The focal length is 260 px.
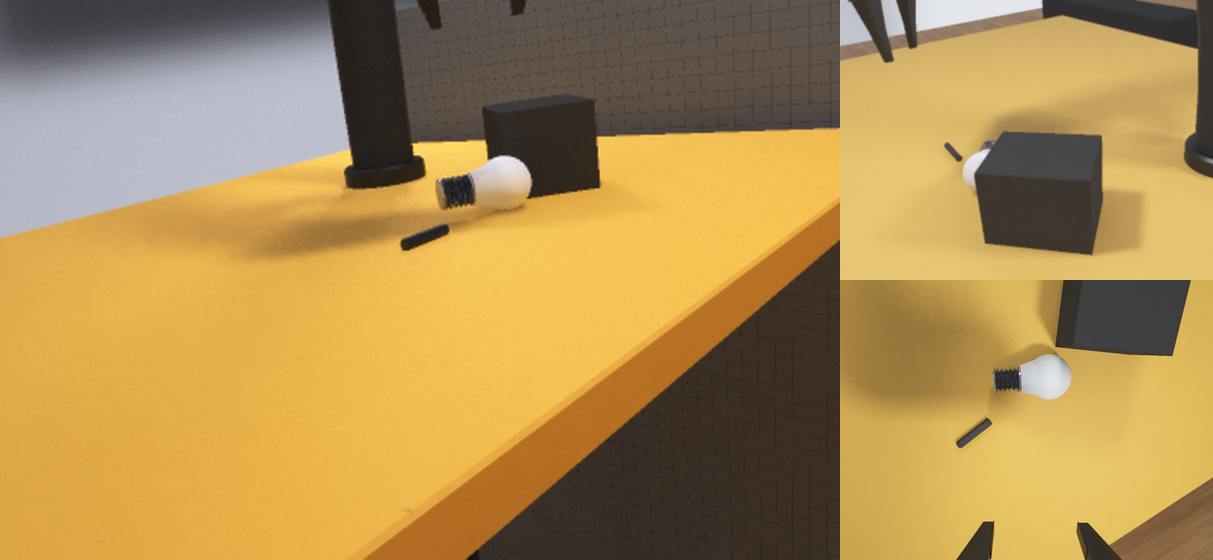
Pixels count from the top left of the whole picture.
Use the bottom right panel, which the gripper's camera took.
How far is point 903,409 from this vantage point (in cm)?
27.3

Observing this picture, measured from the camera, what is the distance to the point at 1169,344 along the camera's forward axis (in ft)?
0.661

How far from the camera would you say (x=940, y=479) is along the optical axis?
0.972 ft

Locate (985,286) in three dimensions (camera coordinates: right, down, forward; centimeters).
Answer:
(-3.9, -12.7, 24.9)

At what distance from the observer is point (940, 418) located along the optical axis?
10.95 inches

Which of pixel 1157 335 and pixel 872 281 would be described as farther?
pixel 872 281

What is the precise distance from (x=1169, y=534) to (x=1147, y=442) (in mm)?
434

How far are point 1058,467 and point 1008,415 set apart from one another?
0.280 feet

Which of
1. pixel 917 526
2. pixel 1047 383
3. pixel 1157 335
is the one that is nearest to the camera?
pixel 1157 335

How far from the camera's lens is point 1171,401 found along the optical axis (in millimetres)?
292

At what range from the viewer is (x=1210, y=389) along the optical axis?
29.2cm

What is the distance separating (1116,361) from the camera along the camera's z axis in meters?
0.277

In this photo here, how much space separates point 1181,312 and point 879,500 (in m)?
0.350

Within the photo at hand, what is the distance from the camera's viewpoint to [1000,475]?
300mm

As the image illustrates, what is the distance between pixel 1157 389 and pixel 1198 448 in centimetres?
9.2

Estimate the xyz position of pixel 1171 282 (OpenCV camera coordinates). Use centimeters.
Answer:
(10.4, -9.9, 19.0)

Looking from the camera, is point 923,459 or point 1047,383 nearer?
point 1047,383
